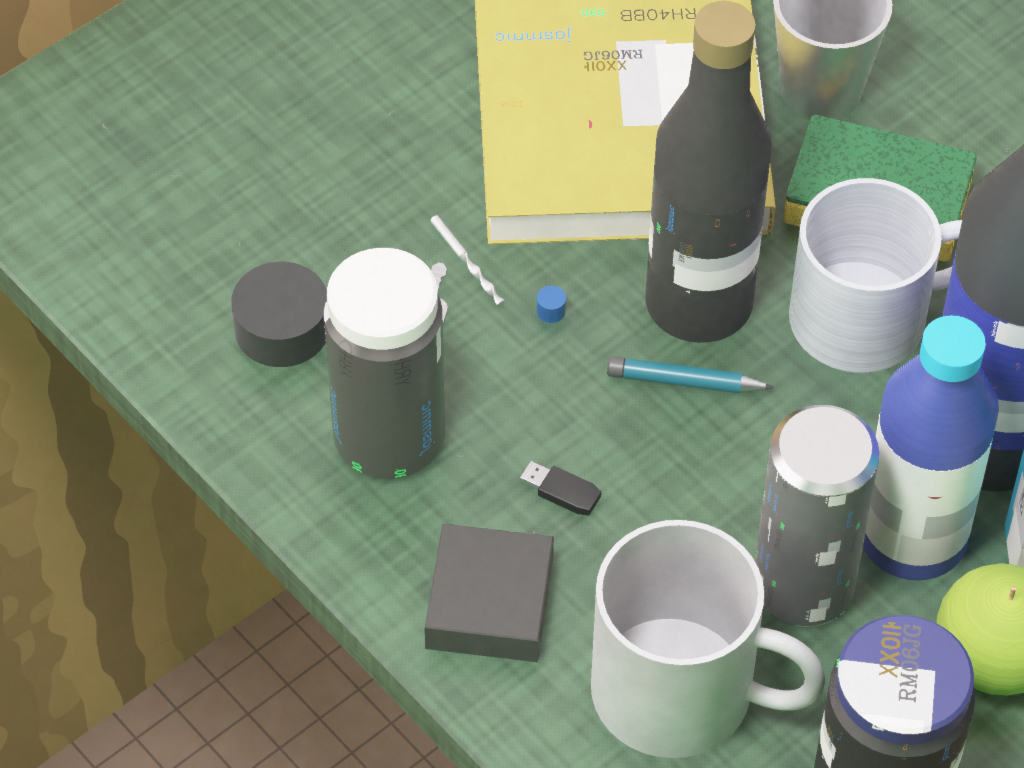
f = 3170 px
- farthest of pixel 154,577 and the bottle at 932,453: Pixel 154,577.
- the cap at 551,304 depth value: 1.73 m.
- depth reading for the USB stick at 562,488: 1.67 m.
